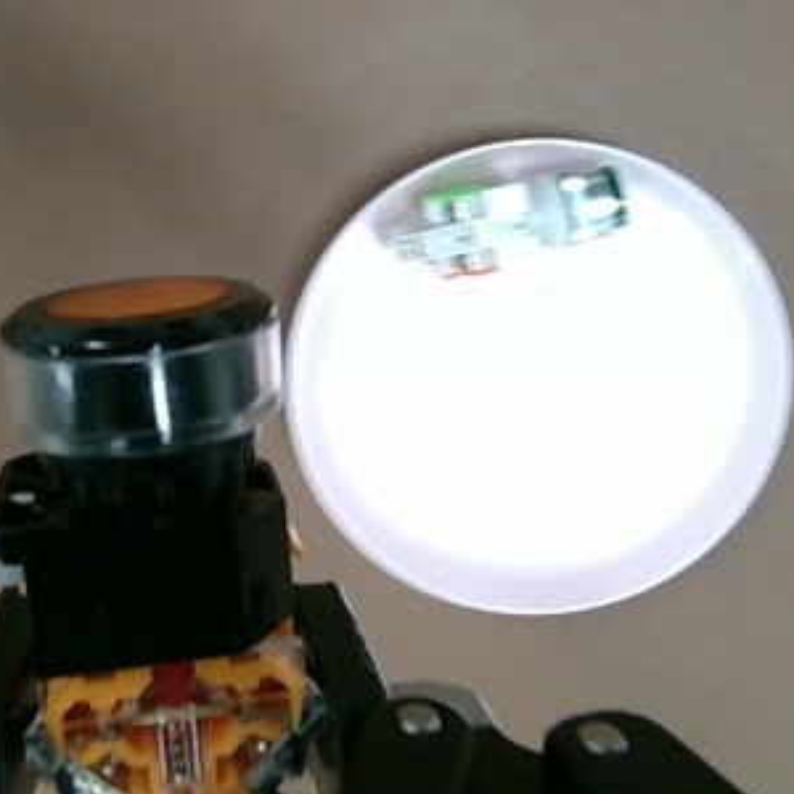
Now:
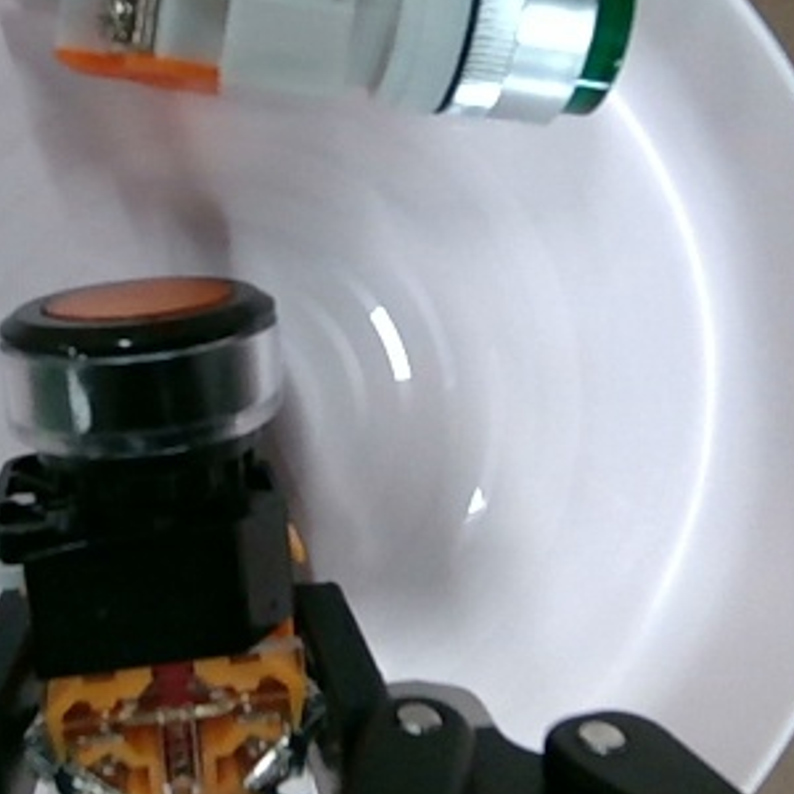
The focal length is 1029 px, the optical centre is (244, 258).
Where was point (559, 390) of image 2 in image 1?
[655, 317]
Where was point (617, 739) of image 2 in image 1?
on the gripper
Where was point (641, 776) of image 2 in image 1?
on the gripper
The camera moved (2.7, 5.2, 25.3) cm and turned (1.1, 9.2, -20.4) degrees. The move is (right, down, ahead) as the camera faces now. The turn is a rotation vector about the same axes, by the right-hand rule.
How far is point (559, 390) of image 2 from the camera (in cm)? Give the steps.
Match in image 1: (655, 317)
Lens distortion: small
Without the rotation = (655, 317) rotated by (-1.1, -9.2, 20.4) degrees = (431, 439)
Disparity in x = 431 - 559 = -128 px
Pixels from centre = 431 - 244 = 187 px
Depth = (focal length * move right - pixels from centre * move ahead) / disparity = (1029 * 2.7 - 187 * 25.3) / (-128) = (2778.3 - 4731.1) / (-128) = -1952.8 / (-128) = 15.3 cm
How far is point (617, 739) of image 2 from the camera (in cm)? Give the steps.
Match in image 1: it moves with the camera, so can't triangulate
Estimated depth ~ 10.8 cm
